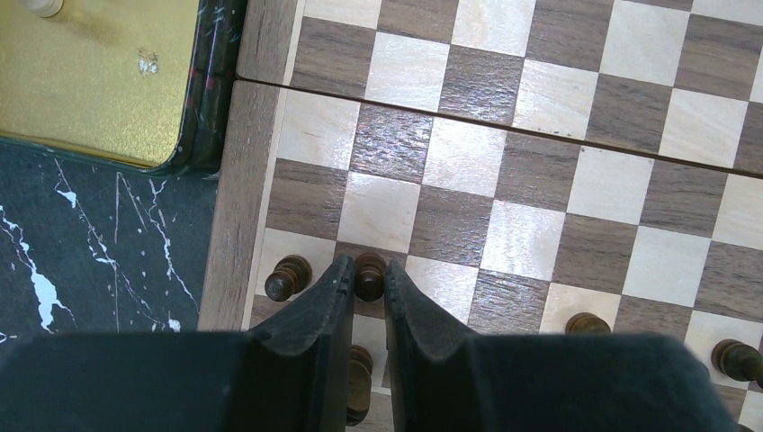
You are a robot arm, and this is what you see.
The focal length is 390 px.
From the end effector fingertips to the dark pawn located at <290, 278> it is 0.030 m.
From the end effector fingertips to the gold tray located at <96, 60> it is 0.165 m.
